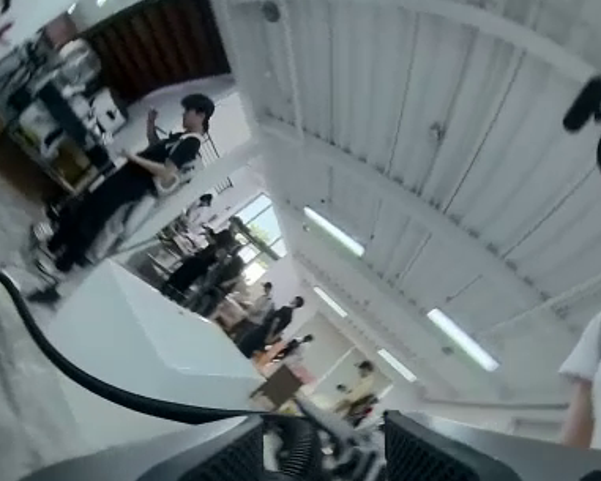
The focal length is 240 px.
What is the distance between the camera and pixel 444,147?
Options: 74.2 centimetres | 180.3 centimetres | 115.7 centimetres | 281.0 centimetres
180.3 centimetres
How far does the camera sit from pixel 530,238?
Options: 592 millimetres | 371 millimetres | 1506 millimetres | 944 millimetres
1506 millimetres
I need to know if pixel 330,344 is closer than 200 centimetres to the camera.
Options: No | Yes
No
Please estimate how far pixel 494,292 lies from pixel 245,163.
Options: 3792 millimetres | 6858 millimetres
3792 millimetres
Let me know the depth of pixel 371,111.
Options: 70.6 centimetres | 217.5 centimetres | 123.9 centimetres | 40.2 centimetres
217.5 centimetres
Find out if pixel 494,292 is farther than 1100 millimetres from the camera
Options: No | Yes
Yes
